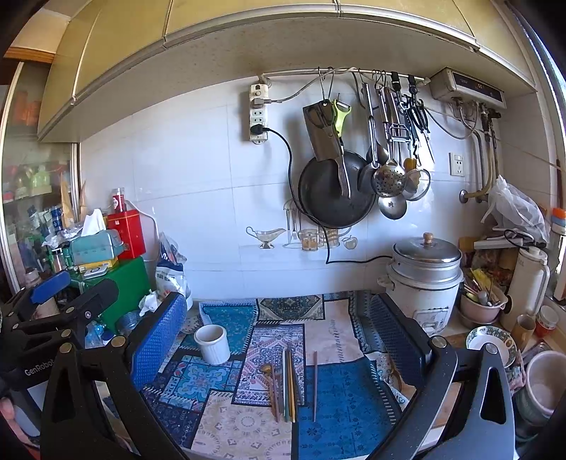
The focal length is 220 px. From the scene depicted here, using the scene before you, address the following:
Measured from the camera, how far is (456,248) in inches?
19.19

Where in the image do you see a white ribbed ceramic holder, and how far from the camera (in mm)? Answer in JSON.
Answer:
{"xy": [212, 344], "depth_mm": 503}

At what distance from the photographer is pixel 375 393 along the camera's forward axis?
0.37m

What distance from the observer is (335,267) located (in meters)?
0.73

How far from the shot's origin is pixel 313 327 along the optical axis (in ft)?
2.23

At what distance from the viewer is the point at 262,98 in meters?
0.57

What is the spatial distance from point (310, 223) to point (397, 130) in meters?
0.41

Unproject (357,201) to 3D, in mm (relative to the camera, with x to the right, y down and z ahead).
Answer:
(237, -95, 607)

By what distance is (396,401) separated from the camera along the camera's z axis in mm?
316

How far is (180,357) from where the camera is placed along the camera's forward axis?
1.787ft

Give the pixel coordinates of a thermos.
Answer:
(529, 283)

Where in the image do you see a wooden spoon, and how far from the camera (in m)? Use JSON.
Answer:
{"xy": [271, 382], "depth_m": 0.461}

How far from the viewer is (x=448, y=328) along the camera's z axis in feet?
1.61

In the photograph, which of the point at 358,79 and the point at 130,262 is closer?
the point at 358,79

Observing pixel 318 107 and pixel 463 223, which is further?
pixel 463 223

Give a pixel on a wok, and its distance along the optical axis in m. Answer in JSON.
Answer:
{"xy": [336, 191], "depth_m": 0.595}

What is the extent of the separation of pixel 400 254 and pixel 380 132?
0.36m

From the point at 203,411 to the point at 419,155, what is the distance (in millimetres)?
906

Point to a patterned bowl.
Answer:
(493,339)

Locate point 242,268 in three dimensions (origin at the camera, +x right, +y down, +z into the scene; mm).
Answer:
(-125, 124, 774)

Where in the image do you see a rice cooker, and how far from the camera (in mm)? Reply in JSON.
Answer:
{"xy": [423, 280], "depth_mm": 468}

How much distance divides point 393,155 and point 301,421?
2.389 feet
